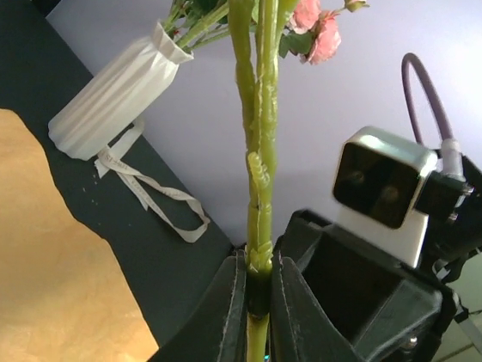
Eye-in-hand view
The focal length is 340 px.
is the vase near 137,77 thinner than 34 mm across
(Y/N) N
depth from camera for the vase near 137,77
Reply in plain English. The vase near 137,77 has a depth from the camera of 46.1 cm.
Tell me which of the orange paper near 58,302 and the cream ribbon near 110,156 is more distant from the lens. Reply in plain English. Of the orange paper near 58,302 and the cream ribbon near 110,156, the more remote from the camera is the cream ribbon.
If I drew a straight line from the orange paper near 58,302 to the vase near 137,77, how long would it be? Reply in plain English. The actual distance between the orange paper near 58,302 and the vase near 137,77 is close to 28.7 cm.
